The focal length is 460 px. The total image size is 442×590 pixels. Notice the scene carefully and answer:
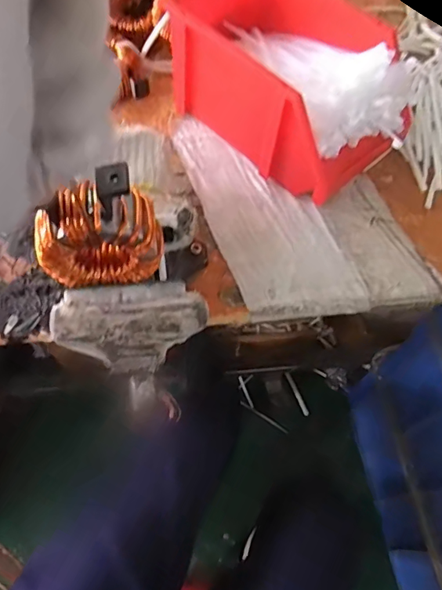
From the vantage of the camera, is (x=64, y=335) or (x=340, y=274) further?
(x=340, y=274)

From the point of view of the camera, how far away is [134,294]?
31.4 centimetres

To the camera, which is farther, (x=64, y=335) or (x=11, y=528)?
(x=11, y=528)

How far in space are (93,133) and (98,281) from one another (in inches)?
4.71

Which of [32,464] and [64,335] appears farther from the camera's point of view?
[32,464]

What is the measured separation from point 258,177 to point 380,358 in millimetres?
607

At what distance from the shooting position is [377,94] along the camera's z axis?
0.46 meters

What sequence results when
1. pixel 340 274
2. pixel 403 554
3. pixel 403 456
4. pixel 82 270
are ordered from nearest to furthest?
pixel 82 270 → pixel 340 274 → pixel 403 456 → pixel 403 554

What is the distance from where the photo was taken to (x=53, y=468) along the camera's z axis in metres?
1.06

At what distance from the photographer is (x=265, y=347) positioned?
112.2 cm

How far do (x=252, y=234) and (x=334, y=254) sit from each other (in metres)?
0.09

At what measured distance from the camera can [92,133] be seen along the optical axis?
21.1cm

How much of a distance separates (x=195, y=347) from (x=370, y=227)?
0.63 metres

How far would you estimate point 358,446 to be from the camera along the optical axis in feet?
3.57

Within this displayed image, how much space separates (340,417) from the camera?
45.48 inches

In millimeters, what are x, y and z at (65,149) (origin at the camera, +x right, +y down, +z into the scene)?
(-68, -62, 205)

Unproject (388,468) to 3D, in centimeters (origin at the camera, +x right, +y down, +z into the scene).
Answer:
(36.9, 38.4, 99.4)

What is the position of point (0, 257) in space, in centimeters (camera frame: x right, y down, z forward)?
(-22.2, -3.7, 46.3)

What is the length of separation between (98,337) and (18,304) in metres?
0.18

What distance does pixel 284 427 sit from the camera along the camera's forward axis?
1158 millimetres

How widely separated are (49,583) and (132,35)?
621 millimetres

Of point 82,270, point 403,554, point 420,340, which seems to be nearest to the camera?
point 82,270

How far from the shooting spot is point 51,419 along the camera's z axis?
109.8 centimetres
